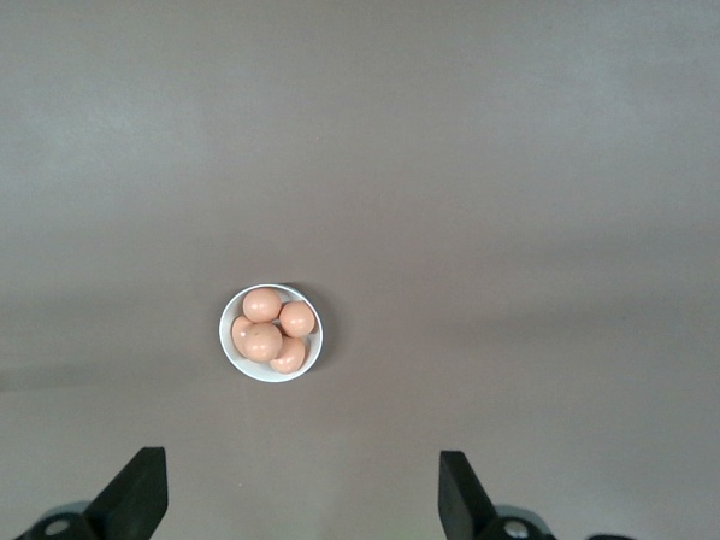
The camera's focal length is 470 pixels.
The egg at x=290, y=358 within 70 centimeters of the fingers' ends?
Yes.
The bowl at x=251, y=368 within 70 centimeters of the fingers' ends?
Yes.
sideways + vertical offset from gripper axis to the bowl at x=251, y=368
Left: 8.8 centimeters; down: 7.6 centimeters.
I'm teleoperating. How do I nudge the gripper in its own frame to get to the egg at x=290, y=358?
Left: 3.9 centimeters; down: 6.0 centimeters; forward: 36.5 centimeters.
